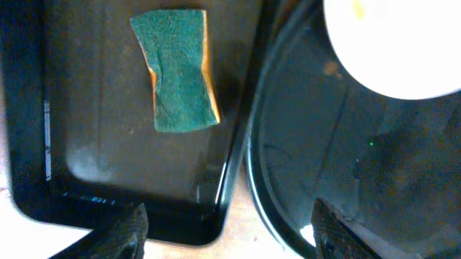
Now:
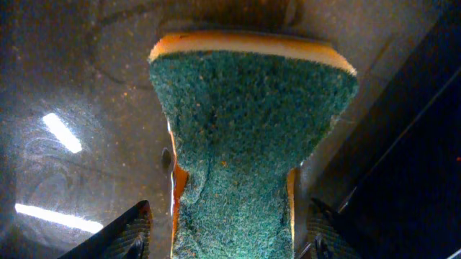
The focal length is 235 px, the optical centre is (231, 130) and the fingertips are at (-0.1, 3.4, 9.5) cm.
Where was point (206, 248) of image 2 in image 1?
[172, 112]
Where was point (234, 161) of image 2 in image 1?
[167, 53]
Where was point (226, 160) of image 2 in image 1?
[164, 54]
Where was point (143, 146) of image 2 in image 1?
[136, 79]
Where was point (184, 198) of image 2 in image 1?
[156, 89]
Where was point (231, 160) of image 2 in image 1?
[166, 53]
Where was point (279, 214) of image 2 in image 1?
[200, 88]
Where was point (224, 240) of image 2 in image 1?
[175, 102]
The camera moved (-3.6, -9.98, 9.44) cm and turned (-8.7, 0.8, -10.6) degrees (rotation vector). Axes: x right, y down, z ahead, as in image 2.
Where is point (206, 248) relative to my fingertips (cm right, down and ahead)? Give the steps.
In image 1: (172, 112)
Lens distortion: small
With the camera's turn undone = (172, 112) rotated by (8.7, -0.8, 10.6) degrees = (175, 64)
Parallax in y = 64 - 248 = -184 px
Pixels from centre = 64 - 130 = -66 px
Depth = (focal length × move down - pixels from centre × move ahead) / parallax = (235 × (-9.98) - (-66) × 9.44) / (-184) = (-2345.3 - (-623.04)) / (-184) = -1722.26 / (-184) = 9.4 cm
Right of the camera = (x - centre x) × depth / focal length = (206 - 231) × 9.4 / 235 = -1.0 cm
Down from the camera = (y - centre y) × depth / focal length = (248 - 130) × 9.4 / 235 = 4.7 cm
From the fingertips = (right, down, depth) - fingertips = (-1.0, 4.7, 9.4) - (-0.1, 3.4, 9.5) = (-0.9, 1.3, -0.1) cm
If I closed now, would that point be between the fingertips? maybe
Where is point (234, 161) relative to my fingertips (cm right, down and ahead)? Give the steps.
In image 1: (167, 53)
Lens distortion: small
With the camera's turn undone = (167, 53) rotated by (8.7, -0.8, 10.6) degrees = (179, -1)
Parallax in y = -1 - 161 = -162 px
Pixels from centre = -1 - 130 = -131 px
Depth = (focal length × move down - pixels from centre × move ahead) / parallax = (235 × (-9.98) - (-131) × 9.44) / (-162) = (-2345.3 - (-1236.64)) / (-162) = -1108.66 / (-162) = 6.8 cm
Right of the camera = (x - centre x) × depth / focal length = (234 - 231) × 6.8 / 235 = 0.1 cm
Down from the camera = (y - centre y) × depth / focal length = (161 - 130) × 6.8 / 235 = 0.9 cm
From the fingertips = (right, down, depth) - fingertips = (0.1, 0.9, 6.8) - (-0.1, 3.4, 9.5) = (0.2, -2.5, -2.7) cm
If I closed now, would that point be between the fingertips? no
